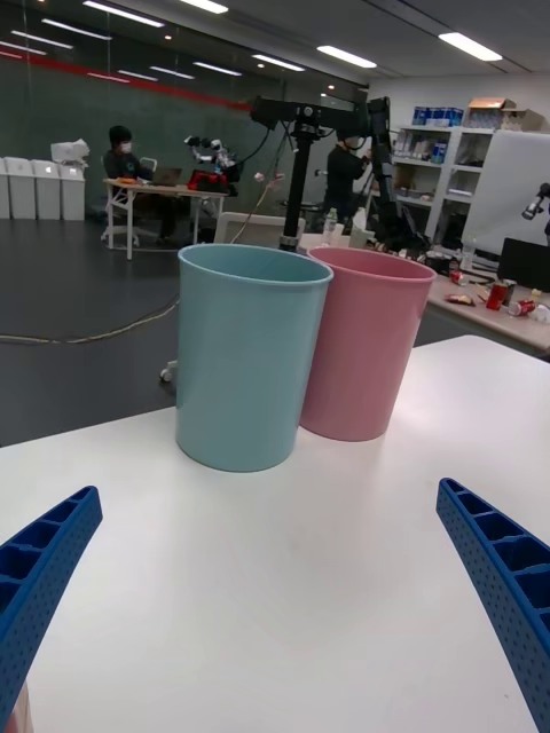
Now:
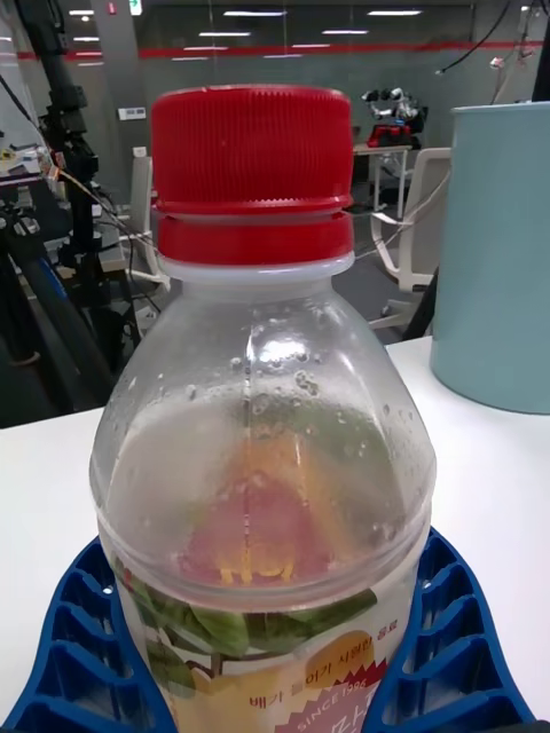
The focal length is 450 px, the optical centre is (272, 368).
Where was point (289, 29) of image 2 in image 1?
[112, 55]
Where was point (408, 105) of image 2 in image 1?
[226, 157]
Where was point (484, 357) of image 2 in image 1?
[203, 434]
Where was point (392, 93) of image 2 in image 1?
[212, 143]
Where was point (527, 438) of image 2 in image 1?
[228, 494]
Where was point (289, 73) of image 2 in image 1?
[112, 99]
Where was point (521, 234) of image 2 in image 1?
[217, 353]
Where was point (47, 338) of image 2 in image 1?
out of view
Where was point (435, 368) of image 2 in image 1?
[176, 437]
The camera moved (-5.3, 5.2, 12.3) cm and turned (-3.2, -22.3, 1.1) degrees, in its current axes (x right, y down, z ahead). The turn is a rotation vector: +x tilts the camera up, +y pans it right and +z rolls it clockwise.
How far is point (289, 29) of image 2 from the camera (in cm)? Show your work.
Match in image 1: (112, 55)
Lens distortion: small
With the camera's turn undone = (112, 55) rotated by (3.2, 22.3, -1.1) degrees = (285, 38)
Shift in y = 38 - 29 = 9 px, too small to triangulate
Depth: about 605.3 cm
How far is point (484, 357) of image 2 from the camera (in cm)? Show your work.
Match in image 1: (203, 434)
Lens distortion: small
With the camera's turn undone = (203, 434) rotated by (3.2, 22.3, -1.1) degrees = (382, 409)
Shift in x = 382 - 484 = -102 px
Pixels from centre = 382 - 272 = 110 px
Depth = (focal length * move right - pixels from centre * move ahead) / shift = (450 * (-5.3) - 110 * 12.3) / (-102) = (-2385 - 1353) / (-102) = -3738 / (-102) = 36.6 cm
